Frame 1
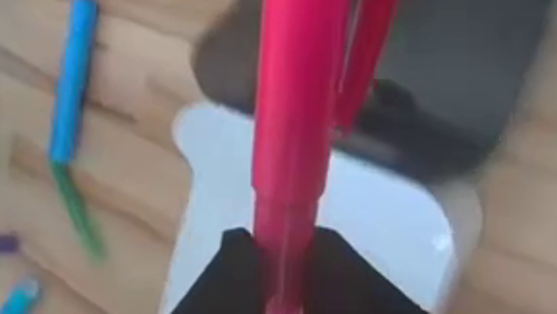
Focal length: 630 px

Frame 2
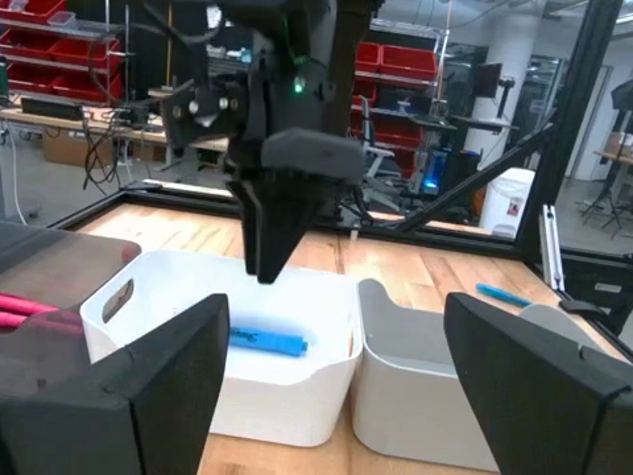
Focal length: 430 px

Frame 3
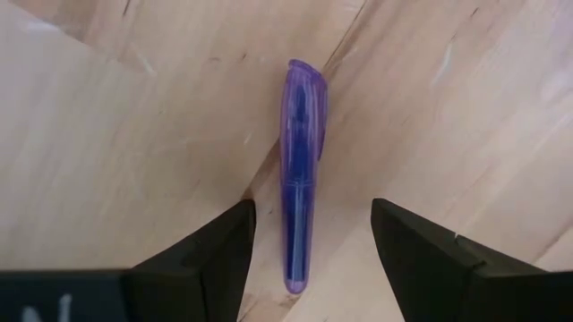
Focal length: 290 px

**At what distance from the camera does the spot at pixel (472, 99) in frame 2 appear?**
3883 mm.

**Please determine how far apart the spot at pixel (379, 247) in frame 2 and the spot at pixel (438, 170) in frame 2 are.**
3388 mm.

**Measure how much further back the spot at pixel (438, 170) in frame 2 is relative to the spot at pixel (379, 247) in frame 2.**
3177 mm.

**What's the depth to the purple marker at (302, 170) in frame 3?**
93 mm.

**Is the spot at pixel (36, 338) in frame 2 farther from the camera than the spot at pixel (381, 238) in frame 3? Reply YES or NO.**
YES.

